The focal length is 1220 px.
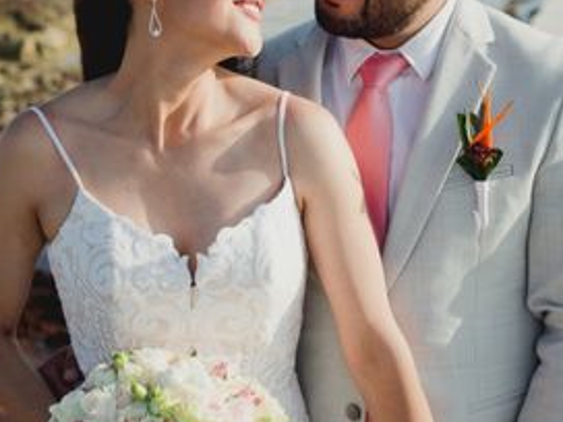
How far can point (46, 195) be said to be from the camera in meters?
2.76

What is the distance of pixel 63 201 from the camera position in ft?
9.02

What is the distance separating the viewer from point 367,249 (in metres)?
2.65

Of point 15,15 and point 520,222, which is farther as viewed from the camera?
point 15,15

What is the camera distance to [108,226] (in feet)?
8.66

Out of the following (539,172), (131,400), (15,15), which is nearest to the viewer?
(131,400)

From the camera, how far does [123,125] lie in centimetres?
283

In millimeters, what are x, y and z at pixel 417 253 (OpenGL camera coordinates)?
(297, -93, -2757)

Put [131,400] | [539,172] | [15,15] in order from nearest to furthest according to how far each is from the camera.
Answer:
[131,400]
[539,172]
[15,15]

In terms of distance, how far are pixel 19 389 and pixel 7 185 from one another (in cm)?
50

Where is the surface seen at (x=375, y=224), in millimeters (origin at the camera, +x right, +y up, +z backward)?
(215, -31, -2872)

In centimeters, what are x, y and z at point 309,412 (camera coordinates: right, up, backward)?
(6, -48, -292)

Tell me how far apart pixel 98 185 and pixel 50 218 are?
5.6 inches

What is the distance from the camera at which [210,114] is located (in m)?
2.82

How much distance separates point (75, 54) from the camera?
17895 millimetres

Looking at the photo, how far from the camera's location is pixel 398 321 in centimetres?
280

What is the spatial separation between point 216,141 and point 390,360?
2.04 feet

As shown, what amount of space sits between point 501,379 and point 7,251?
1171 millimetres

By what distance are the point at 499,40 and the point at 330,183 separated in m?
0.54

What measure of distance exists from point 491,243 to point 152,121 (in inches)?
31.9

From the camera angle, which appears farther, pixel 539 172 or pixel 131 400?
pixel 539 172

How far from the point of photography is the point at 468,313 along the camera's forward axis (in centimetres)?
280

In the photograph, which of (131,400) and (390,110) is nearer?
(131,400)
